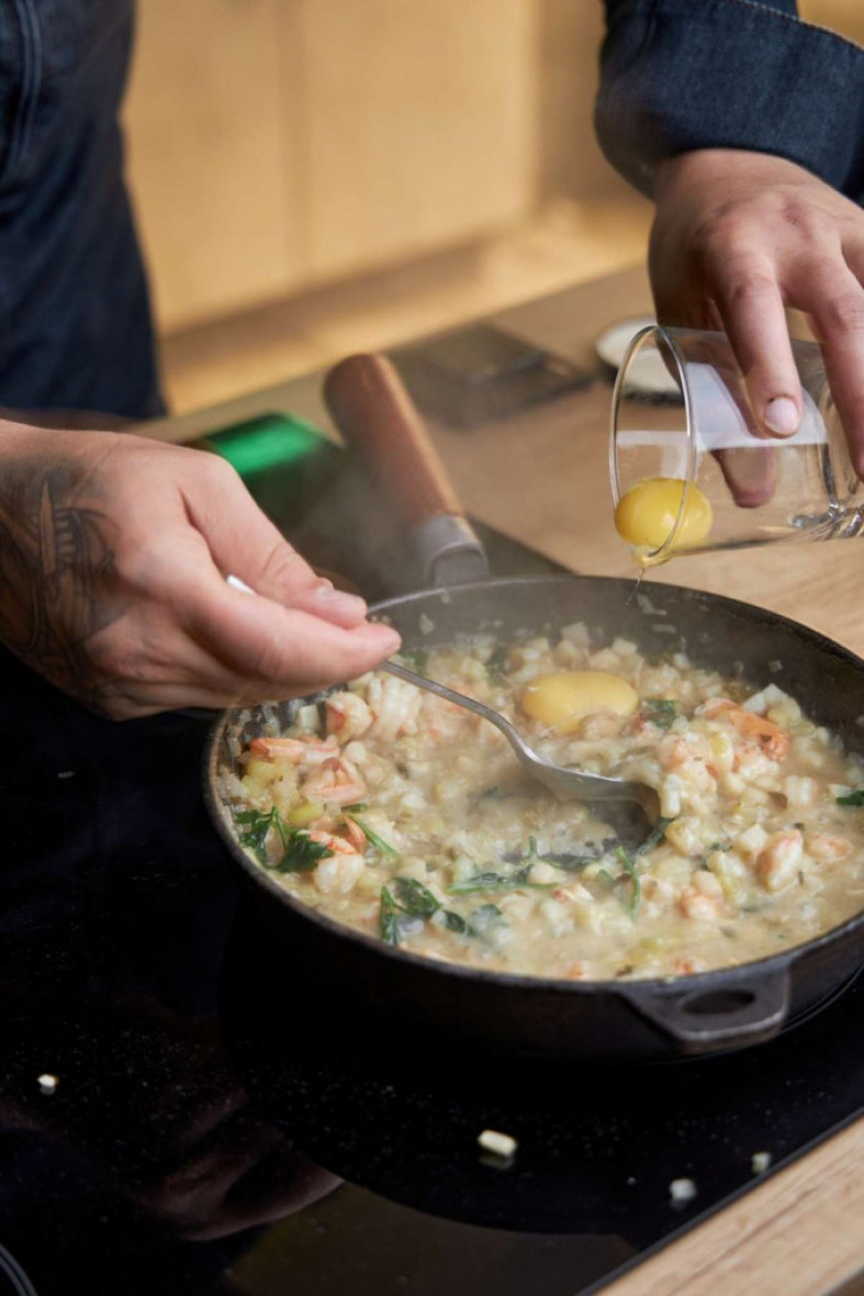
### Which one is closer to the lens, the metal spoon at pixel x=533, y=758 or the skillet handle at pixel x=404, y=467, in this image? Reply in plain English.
the metal spoon

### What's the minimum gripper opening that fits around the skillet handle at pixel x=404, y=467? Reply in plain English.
0.028 metres wide.

